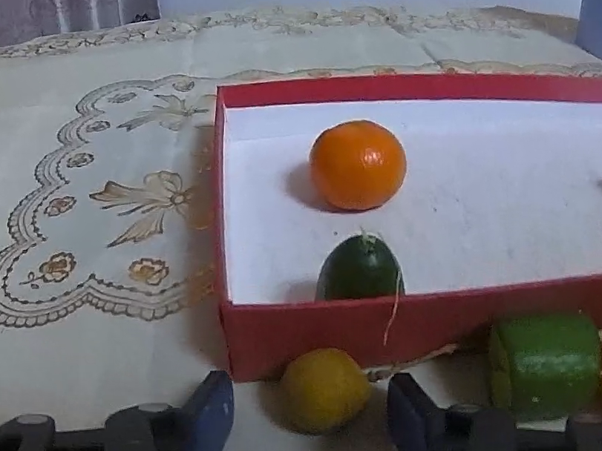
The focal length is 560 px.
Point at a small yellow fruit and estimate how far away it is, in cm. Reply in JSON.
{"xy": [326, 389], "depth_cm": 15.0}
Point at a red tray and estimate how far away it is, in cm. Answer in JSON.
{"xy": [300, 332], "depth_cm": 16.1}
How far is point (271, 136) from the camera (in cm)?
31.5
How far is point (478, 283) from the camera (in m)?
0.213
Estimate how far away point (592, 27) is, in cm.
50.6
